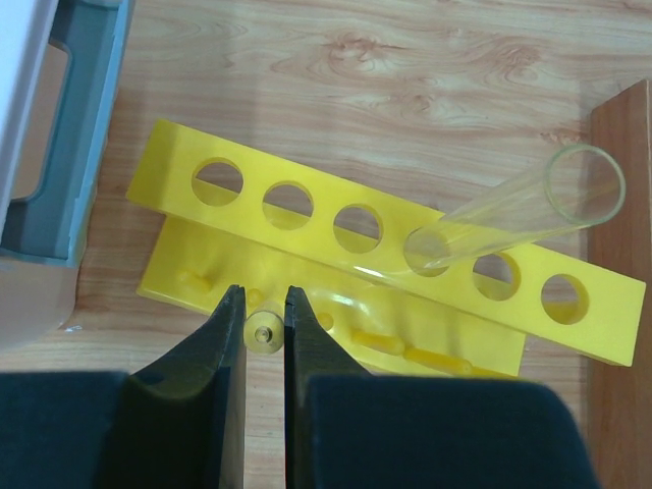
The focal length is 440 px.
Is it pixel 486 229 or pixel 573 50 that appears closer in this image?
pixel 486 229

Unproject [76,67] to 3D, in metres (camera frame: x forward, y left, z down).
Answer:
(0.155, 0.093, -0.066)

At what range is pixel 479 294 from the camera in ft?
0.637

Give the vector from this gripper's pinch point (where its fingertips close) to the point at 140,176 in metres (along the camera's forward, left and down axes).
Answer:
(0.031, 0.059, -0.047)

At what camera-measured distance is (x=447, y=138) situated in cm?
30.6

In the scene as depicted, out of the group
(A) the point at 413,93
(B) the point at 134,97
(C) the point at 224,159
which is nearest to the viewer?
(C) the point at 224,159

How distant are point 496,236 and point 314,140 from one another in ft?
0.579

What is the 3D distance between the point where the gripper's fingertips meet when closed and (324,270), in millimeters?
112

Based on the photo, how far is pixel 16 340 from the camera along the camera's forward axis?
0.573 ft

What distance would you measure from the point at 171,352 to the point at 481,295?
14.5 centimetres

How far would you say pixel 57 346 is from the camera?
0.797 feet

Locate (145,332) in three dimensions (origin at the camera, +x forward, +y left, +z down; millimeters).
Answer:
(253, 108, 53)

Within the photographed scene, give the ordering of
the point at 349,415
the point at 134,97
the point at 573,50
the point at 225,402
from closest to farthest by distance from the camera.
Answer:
the point at 349,415 → the point at 225,402 → the point at 134,97 → the point at 573,50

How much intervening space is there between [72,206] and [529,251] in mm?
186

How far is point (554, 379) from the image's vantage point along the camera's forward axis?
290 mm

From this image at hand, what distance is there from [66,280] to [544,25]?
0.365 m

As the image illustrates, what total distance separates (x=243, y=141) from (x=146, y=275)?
0.346ft

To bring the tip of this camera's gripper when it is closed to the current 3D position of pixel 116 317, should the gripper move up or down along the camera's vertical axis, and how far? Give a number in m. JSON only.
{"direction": "down", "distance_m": 0.025}

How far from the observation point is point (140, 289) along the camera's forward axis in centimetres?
25.0

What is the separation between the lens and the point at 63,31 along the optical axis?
0.153 meters

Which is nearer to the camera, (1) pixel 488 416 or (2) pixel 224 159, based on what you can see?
(1) pixel 488 416

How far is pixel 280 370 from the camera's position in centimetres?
26.3

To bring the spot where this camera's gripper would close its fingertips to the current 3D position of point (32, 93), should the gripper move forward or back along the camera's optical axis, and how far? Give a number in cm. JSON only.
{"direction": "back", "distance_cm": 1.8}

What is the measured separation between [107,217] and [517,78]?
29.5cm

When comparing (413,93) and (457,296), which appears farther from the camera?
(413,93)

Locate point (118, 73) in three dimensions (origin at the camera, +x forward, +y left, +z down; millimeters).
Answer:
(144, 72, -59)

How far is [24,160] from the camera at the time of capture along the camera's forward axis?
13.8cm
